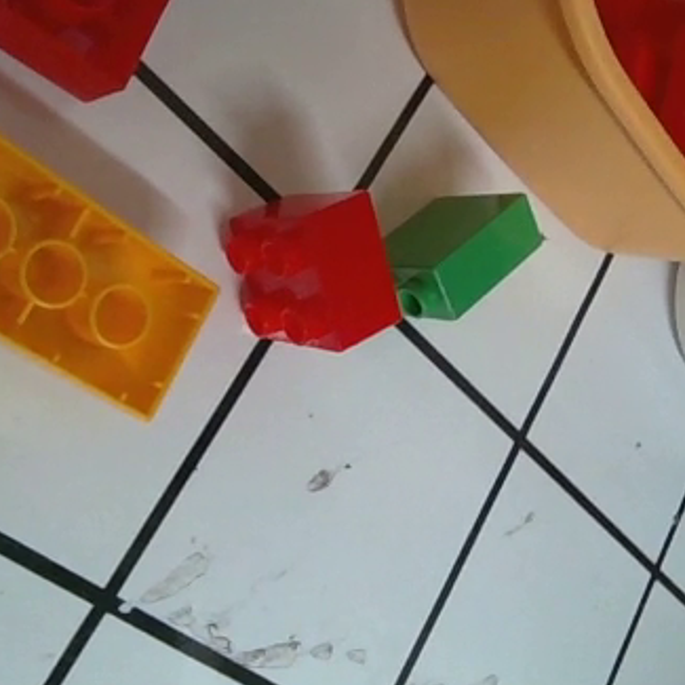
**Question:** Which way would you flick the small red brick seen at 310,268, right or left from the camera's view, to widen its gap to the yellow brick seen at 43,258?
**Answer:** right

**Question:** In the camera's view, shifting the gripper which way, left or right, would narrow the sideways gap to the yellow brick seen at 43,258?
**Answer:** left

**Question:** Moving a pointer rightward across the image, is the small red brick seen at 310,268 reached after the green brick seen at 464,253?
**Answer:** no

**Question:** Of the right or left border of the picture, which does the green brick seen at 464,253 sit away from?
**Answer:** left

